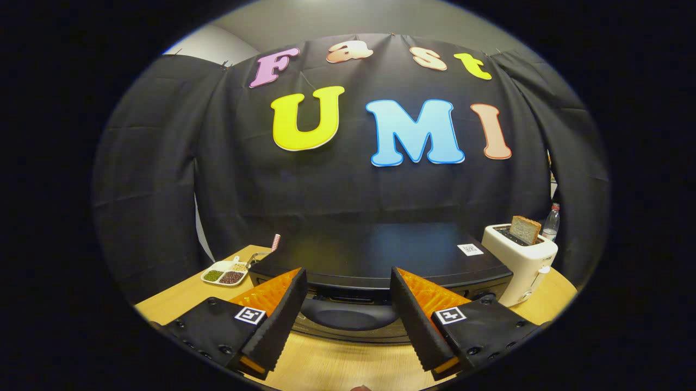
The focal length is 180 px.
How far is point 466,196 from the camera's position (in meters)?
0.598

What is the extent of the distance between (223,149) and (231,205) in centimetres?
32.6

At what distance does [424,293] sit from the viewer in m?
0.094

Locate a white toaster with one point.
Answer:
(519, 261)

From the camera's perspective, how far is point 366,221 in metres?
0.651

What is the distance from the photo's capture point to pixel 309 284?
17.2cm

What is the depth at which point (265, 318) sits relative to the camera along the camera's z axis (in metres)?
0.062

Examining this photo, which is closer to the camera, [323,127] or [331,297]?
[331,297]

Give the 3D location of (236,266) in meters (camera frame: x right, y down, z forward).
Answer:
(-0.375, 0.239, 0.453)

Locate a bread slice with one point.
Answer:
(525,228)

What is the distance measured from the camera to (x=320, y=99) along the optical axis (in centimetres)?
61.8

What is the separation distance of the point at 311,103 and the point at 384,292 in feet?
2.559

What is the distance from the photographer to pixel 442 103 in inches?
22.18

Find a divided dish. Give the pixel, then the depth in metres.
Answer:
(224, 273), 0.408 metres

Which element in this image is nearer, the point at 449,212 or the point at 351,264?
the point at 351,264

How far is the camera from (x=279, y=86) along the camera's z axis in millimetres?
637

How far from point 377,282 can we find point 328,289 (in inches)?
2.04

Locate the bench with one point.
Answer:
(337,363)

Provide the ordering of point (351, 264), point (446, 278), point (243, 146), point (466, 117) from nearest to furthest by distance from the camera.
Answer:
point (446, 278), point (351, 264), point (466, 117), point (243, 146)

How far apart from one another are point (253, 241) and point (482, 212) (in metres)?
1.013

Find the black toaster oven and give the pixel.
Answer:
[380, 261]

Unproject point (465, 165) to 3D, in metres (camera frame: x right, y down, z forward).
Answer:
(0.441, -0.165, 0.584)
